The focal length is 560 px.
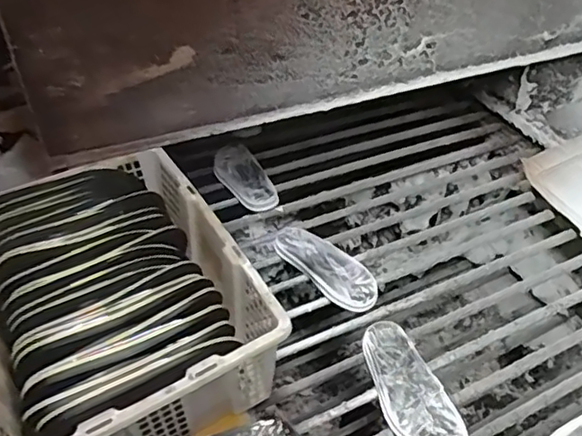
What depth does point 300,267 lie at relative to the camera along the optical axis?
3.366ft

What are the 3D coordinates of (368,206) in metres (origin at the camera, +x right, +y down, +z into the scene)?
(0.175, -0.027, 1.237)

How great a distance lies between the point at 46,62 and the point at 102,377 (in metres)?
0.493

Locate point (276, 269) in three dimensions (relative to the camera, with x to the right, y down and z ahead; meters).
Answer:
(-0.027, 0.112, 1.266)

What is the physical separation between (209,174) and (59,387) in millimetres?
685

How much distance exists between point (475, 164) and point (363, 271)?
1.647ft

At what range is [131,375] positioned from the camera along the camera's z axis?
0.649m

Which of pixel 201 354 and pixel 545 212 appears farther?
pixel 545 212

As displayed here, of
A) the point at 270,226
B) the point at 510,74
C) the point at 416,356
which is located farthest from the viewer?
the point at 510,74

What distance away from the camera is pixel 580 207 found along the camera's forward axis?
1099mm

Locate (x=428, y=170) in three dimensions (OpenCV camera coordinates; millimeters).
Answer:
(331, -115, 1316)

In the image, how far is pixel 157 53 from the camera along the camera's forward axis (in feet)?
3.087

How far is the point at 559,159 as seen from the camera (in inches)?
47.57

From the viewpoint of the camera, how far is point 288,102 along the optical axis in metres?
1.065

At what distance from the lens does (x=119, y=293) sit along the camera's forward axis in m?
0.741

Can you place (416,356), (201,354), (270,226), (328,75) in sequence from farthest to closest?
1. (270,226)
2. (328,75)
3. (416,356)
4. (201,354)

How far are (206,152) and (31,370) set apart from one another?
0.745 metres

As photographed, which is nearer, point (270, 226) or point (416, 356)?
point (416, 356)

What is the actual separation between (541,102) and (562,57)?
127 mm

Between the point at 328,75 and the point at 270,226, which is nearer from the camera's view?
the point at 328,75

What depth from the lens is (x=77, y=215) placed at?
34.34 inches

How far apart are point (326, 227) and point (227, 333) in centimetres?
53.8

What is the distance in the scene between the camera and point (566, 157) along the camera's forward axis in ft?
3.960
